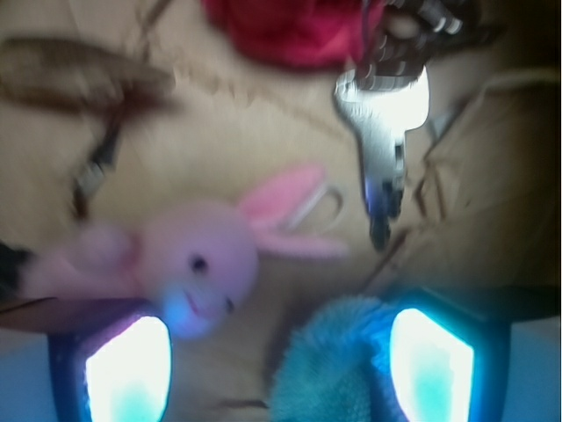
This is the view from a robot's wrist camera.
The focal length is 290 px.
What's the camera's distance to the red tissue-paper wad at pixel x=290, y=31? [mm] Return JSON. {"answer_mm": 76}
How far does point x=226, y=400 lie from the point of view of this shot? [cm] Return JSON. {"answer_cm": 10.8}
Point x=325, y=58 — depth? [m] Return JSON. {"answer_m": 0.084}
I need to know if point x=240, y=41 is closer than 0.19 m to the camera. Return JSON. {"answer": true}
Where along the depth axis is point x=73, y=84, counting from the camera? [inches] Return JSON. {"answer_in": 2.6}
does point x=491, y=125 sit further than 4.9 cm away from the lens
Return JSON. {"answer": true}
